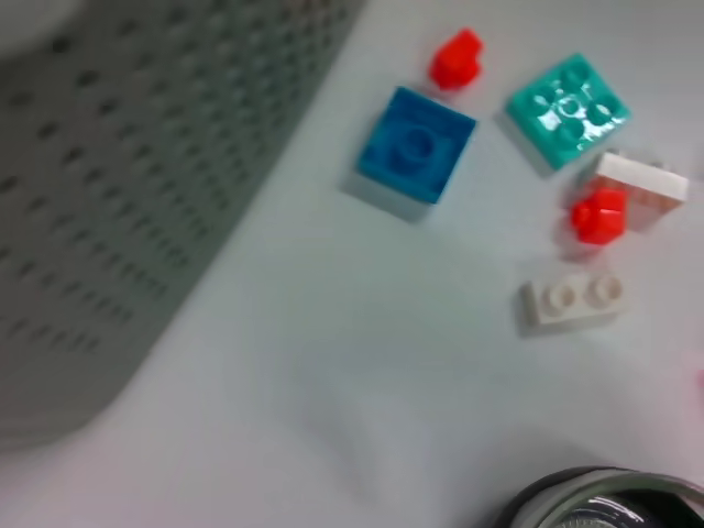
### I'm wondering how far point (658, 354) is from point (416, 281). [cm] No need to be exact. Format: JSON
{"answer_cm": 9}

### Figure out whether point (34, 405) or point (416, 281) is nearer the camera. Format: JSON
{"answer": "point (34, 405)"}

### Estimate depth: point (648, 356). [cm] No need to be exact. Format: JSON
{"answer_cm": 23}

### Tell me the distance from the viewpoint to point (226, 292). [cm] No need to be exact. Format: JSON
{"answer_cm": 23}

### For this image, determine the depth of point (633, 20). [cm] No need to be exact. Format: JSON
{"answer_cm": 26}

